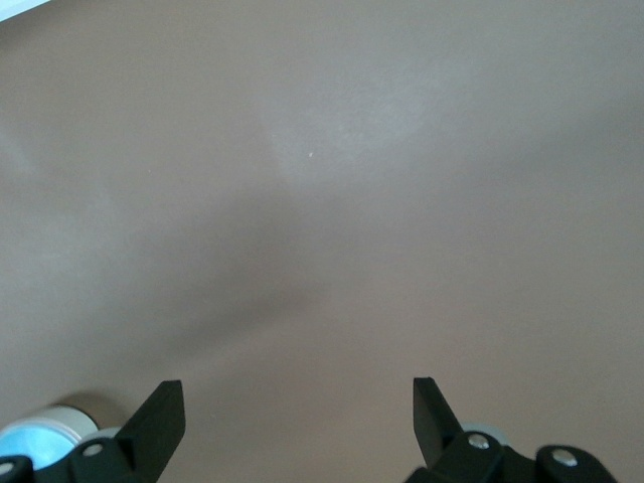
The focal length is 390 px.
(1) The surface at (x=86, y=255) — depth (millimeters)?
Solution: 493 millimeters
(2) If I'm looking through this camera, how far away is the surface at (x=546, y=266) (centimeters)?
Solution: 51.7 centimeters
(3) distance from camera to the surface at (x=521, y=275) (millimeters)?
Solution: 518 millimeters
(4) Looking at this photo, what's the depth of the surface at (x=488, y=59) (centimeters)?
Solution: 46.5 centimeters
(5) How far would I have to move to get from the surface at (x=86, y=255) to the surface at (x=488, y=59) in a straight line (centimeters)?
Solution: 55.5 centimeters
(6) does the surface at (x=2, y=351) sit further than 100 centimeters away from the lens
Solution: nope
